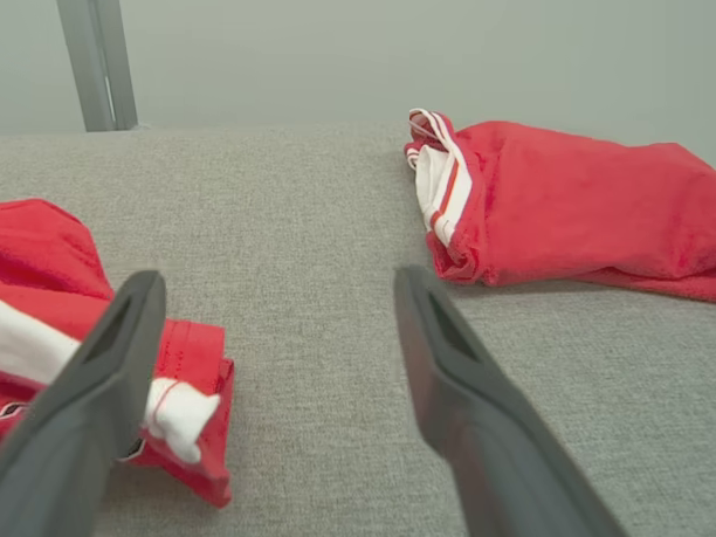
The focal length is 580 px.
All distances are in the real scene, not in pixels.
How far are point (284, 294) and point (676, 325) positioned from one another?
18.3 cm

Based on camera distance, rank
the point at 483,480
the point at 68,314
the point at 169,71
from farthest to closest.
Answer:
the point at 169,71
the point at 68,314
the point at 483,480

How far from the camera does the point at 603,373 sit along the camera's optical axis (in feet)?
0.868

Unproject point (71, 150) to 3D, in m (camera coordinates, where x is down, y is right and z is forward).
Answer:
(-0.083, -0.202, 0.379)

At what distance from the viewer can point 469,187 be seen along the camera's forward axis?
31.0 cm

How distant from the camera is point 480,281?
0.300m

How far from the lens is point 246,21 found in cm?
64.1

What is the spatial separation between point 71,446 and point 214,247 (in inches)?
9.17

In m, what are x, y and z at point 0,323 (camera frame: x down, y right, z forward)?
(0.017, -0.104, 0.154)

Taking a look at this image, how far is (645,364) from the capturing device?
0.272 m

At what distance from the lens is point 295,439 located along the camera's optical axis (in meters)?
0.217

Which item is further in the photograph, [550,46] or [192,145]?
[550,46]

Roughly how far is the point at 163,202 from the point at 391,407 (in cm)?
18.2

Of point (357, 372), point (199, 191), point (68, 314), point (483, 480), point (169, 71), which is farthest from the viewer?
point (169, 71)

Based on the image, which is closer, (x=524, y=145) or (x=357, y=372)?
(x=357, y=372)

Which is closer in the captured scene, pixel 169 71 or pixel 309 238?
pixel 309 238

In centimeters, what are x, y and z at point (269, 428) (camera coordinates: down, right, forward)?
(6.1, -3.4, 21.9)

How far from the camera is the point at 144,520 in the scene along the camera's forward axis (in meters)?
0.188

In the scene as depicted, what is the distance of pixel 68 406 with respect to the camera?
0.242ft

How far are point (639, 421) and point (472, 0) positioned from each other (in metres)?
0.565

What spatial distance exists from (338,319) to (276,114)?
1.665ft

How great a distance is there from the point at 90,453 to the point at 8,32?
27.14 inches

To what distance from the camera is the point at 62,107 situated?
25.61 inches
